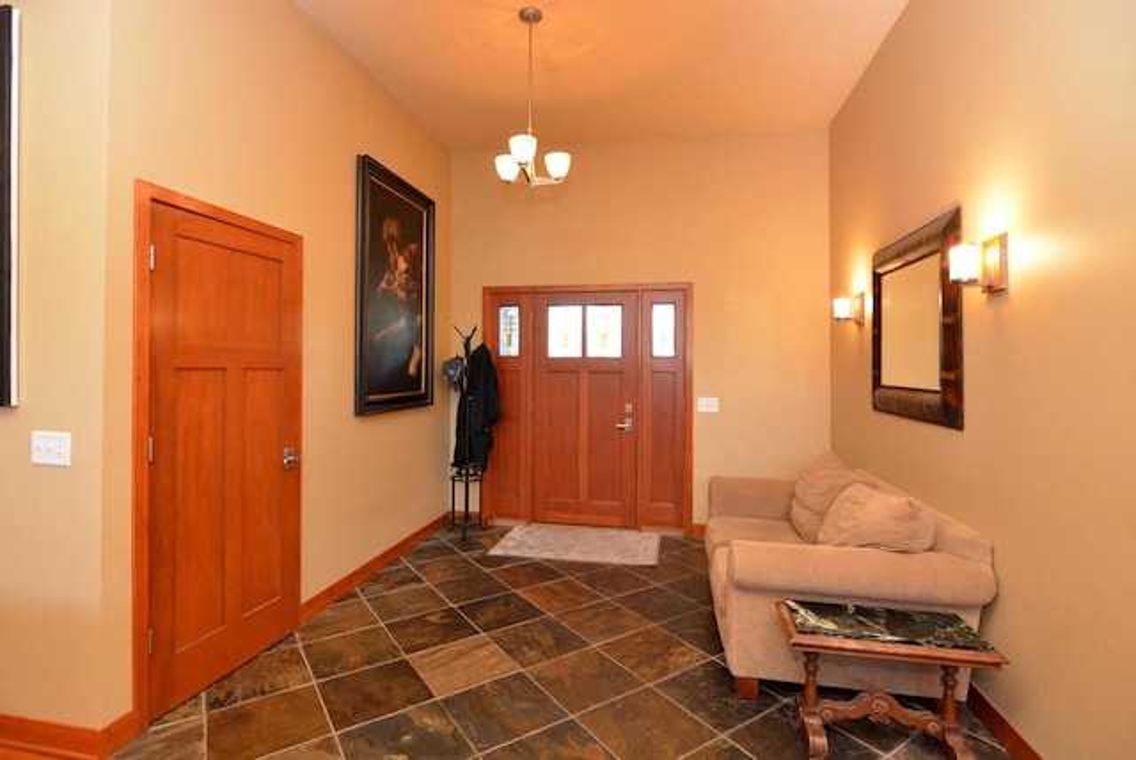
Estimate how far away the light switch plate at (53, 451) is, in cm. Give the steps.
Edges: (30, 448), (71, 448)
True span ≈ 15.9 cm
Span in pixels = 71 - 30 = 41 px
Focal length ≈ 540 px
Depth = focal length * true span / span in pixels = 540 * 15.9 / 41 = 209.4 cm
